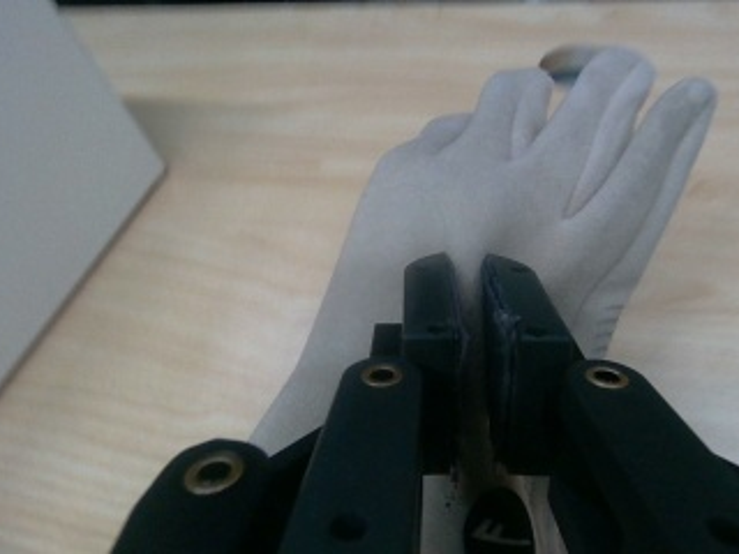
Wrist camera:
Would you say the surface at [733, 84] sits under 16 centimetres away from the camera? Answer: No.
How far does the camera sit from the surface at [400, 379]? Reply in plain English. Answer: The camera is separated from the surface at [400, 379] by 6.8 centimetres.
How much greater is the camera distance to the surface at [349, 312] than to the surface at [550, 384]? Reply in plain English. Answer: Relative to the surface at [550, 384], the surface at [349, 312] is further back by 5.4 centimetres.
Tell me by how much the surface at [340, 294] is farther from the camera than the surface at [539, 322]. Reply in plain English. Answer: Along the viewing axis, the surface at [340, 294] lies beyond the surface at [539, 322] by 5.6 centimetres.
